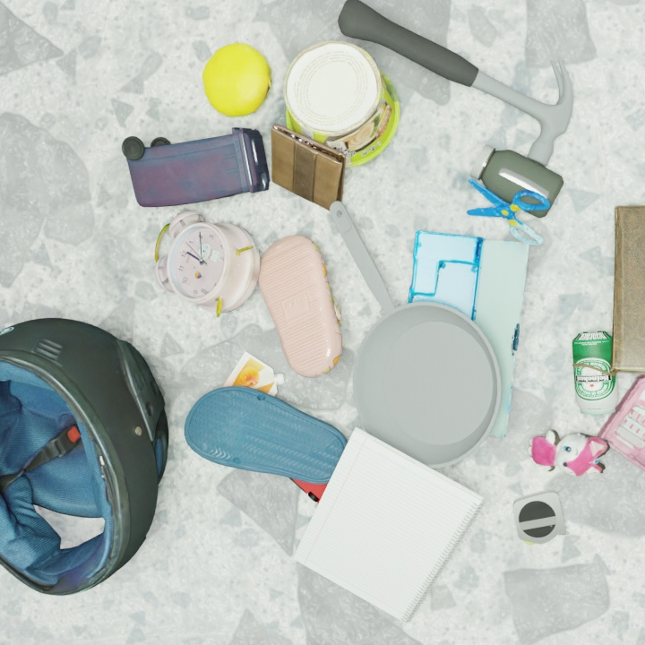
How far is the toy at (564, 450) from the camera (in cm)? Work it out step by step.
Edge pixels: (530, 451), (604, 466)
True size parallel to the image plane ≈ 9.6 cm
Size in pixels = √((604 − 530)² + (466 − 451)²) = 76 px
Focal length ≈ 820 px
Depth = focal length × true size / size in pixels = 820 × 9.6 / 76 = 103.6 cm
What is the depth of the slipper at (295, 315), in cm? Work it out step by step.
Edge pixels: (280, 239), (325, 373)
True size parallel to the image plane ≈ 18.1 cm
Size in pixels = √((325 − 280)² + (373 − 239)²) = 141 px
Depth = focal length × true size / size in pixels = 820 × 18.1 / 141 = 105.3 cm
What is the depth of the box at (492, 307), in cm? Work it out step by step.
Edge pixels: (512, 241), (491, 436)
True size parallel to the image plane ≈ 24.7 cm
Size in pixels = √((512 − 491)² + (436 − 241)²) = 196 px
Depth = focal length × true size / size in pixels = 820 × 24.7 / 196 = 103.3 cm
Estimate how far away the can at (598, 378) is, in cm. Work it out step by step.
Edge pixels: (588, 331), (599, 415)
True size parallel to the image plane ≈ 10.6 cm
Size in pixels = √((599 − 588)² + (415 − 331)²) = 85 px
Depth = focal length × true size / size in pixels = 820 × 10.6 / 85 = 102.3 cm
